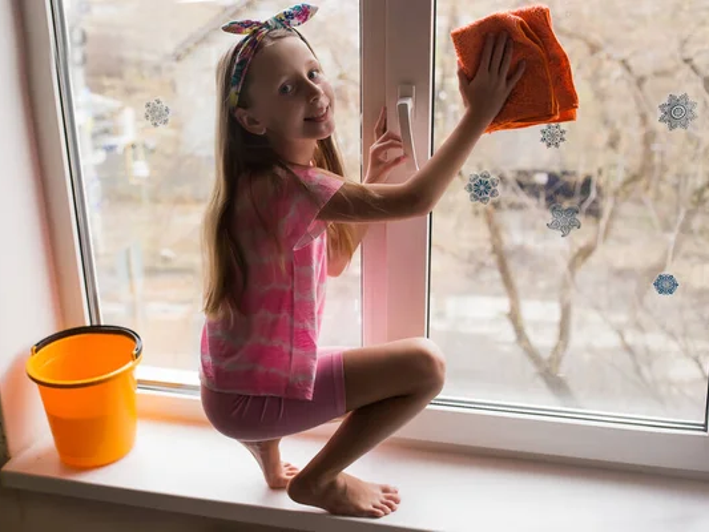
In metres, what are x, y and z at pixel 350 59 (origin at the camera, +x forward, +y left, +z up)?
(1.16, 0.01, 0.32)

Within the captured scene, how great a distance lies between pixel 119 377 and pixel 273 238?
16.0 inches

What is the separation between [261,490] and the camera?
1196 millimetres

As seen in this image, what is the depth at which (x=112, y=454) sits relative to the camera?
1.28 metres

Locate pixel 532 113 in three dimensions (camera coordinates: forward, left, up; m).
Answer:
(0.96, -0.23, 0.20)

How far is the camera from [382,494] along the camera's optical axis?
1154 mm

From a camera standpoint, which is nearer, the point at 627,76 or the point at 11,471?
the point at 627,76

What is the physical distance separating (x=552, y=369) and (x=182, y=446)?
66cm

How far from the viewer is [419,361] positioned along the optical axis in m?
1.05

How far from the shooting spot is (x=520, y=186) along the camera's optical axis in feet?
3.72

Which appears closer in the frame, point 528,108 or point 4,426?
point 528,108

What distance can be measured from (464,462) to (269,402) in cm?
39

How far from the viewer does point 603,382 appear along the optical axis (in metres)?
1.21

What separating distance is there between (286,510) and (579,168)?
0.68 meters

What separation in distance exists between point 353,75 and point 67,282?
66 centimetres

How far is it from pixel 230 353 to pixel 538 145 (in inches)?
21.4

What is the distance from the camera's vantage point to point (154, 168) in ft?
4.27

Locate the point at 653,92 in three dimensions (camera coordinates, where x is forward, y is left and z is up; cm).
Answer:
(105, -42, 24)

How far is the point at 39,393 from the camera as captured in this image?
136 cm

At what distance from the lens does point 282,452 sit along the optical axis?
1.30 meters
